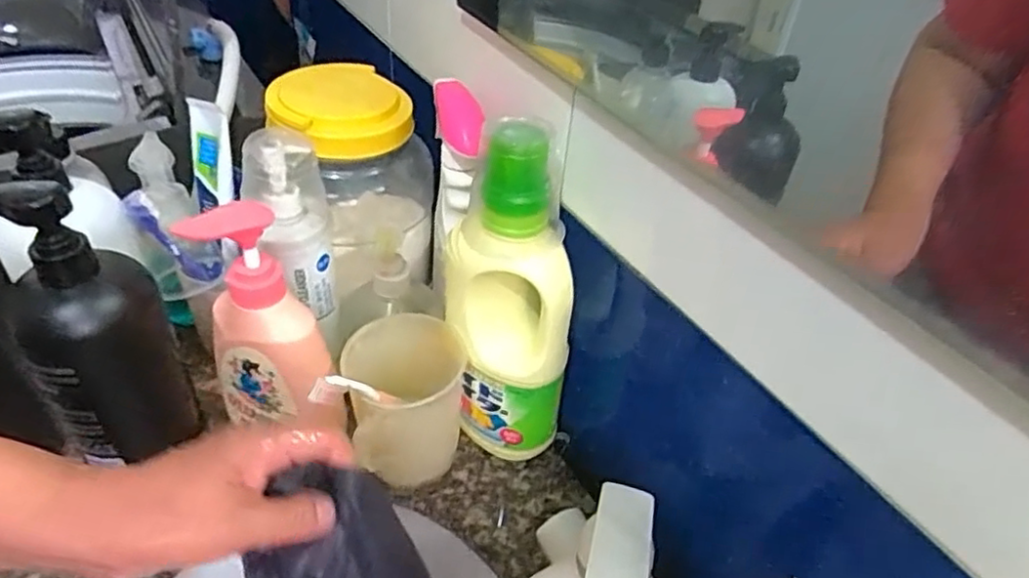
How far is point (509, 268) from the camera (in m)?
0.44
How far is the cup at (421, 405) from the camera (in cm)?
50.0
